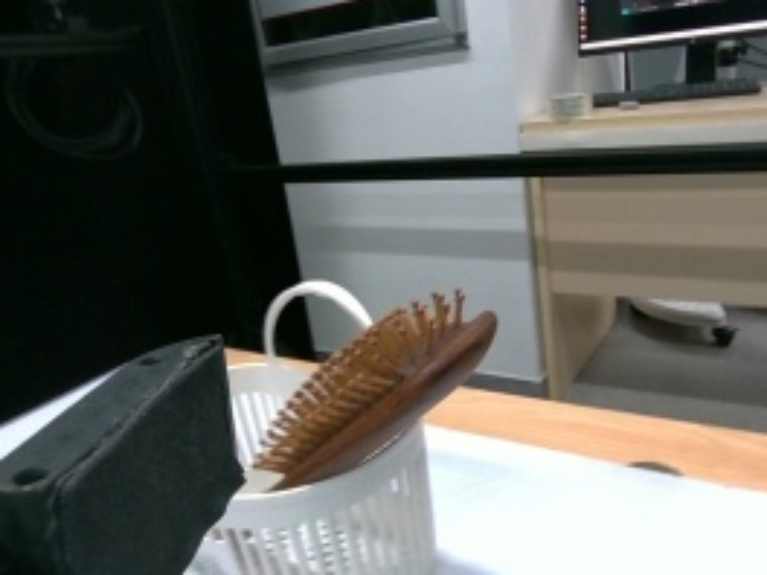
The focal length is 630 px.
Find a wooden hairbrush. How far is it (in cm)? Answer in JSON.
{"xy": [393, 373], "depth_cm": 24.6}
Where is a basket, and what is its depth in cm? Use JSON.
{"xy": [312, 564], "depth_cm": 28.5}
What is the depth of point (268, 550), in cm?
27.8
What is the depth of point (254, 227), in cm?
160.4
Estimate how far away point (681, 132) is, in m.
1.239
